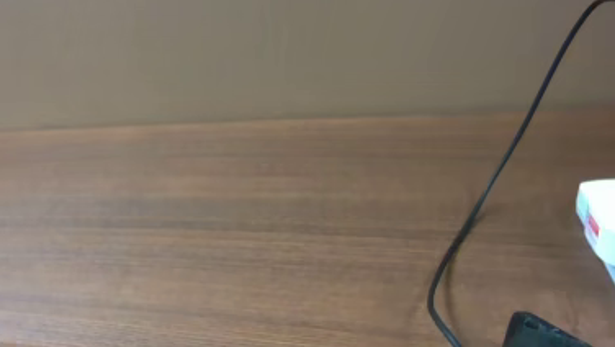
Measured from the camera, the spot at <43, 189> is 22.1 in away.
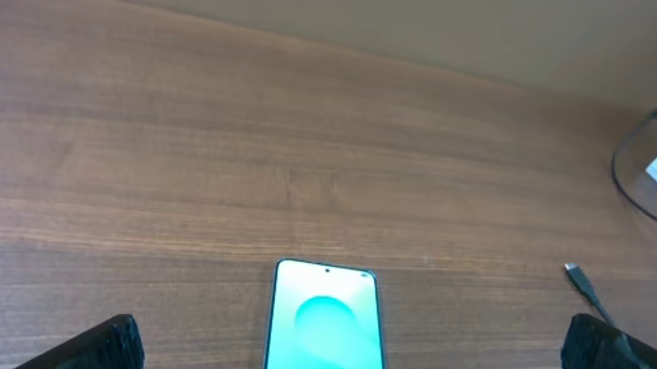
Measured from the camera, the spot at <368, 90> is 20.8 in away.
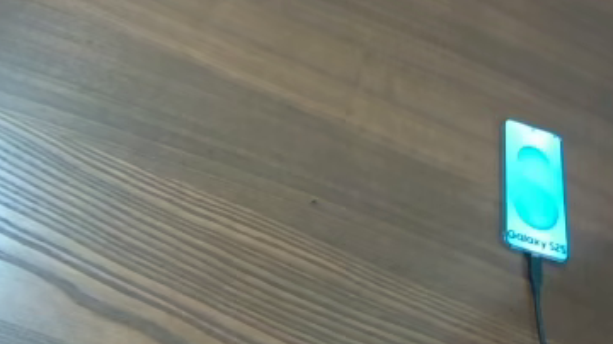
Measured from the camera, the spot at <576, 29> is 28.6 in away.
